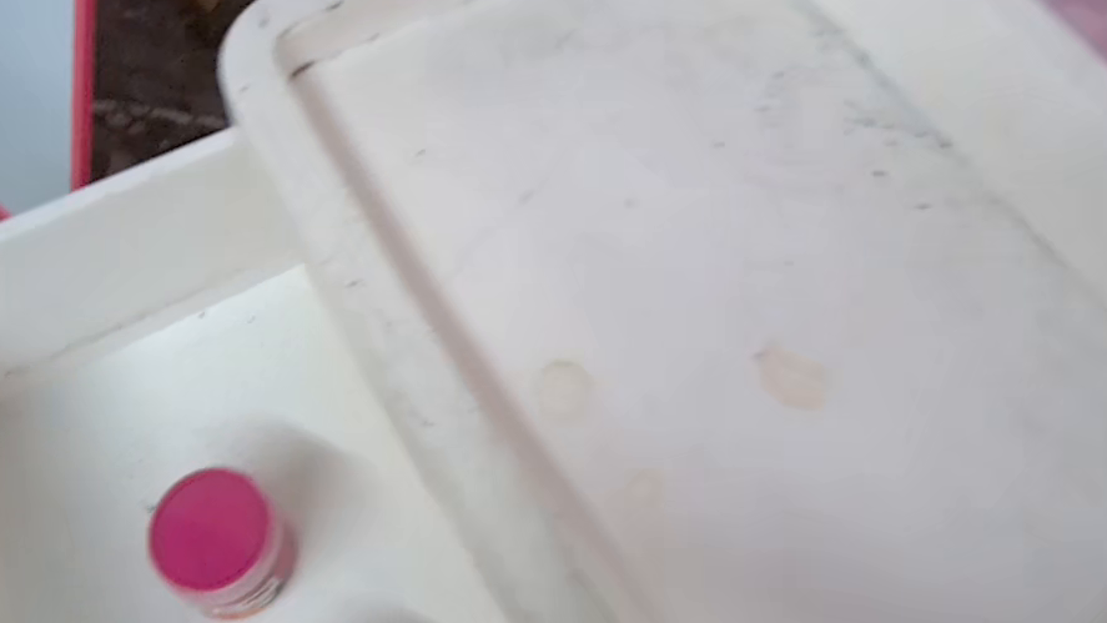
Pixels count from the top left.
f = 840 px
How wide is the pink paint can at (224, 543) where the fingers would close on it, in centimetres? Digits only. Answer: 4.0
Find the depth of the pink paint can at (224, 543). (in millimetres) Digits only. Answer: 223
